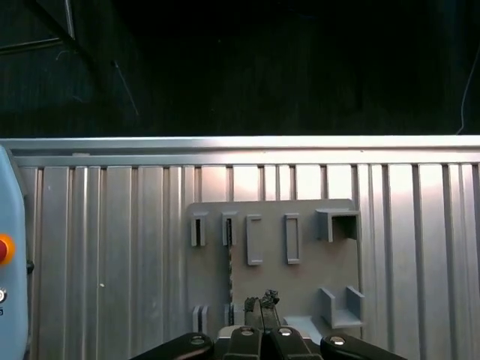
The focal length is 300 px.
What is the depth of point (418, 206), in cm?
37.7
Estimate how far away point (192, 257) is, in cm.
36.3
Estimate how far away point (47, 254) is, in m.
0.365
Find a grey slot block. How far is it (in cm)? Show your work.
Position in the image: (340, 318)
Edges: (322, 308), (362, 306)
Size in pixels = sqrt((362 - 322)**2 + (308 - 306)**2) = 40 px
Real size ~ 4.5 cm
Depth = focal length * real size / size in pixels = 300 * 4.5 / 40 = 33.8 cm
